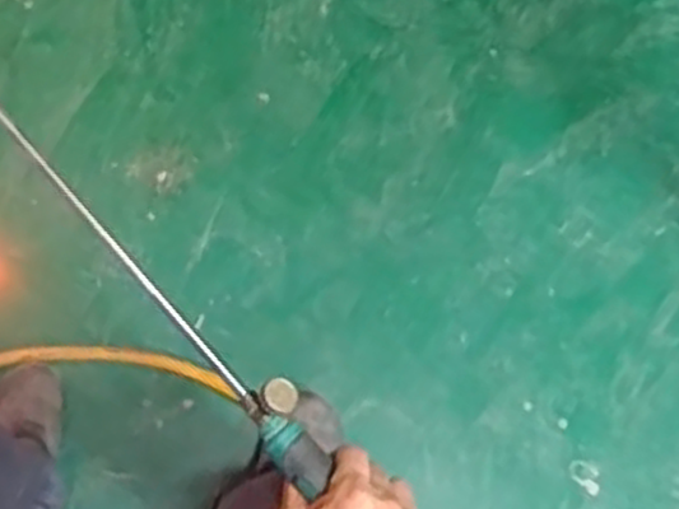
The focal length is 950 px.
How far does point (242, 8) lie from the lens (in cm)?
135.8

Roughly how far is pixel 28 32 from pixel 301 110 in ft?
1.331

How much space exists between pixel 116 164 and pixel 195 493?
0.439 metres

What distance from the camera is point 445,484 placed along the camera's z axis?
3.880 ft

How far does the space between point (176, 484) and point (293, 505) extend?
519 millimetres

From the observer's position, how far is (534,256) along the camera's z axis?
1.293 m

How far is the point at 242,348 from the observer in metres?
1.199

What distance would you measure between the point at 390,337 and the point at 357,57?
1.317ft

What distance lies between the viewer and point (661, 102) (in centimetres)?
139.6

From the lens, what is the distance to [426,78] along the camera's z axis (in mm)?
1348

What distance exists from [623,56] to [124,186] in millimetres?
726

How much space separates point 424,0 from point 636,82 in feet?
1.018

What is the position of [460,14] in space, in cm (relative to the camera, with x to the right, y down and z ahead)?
(16.6, -34.5, 139.2)

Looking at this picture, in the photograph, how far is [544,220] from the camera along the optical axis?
1.311 meters

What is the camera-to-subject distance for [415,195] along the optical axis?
1.296 m

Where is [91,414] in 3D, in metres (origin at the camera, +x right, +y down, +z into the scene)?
(-0.303, 0.194, 1.133)

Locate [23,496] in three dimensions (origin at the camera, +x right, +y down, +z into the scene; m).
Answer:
(-0.328, 0.252, 0.959)

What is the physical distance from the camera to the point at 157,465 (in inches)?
44.69
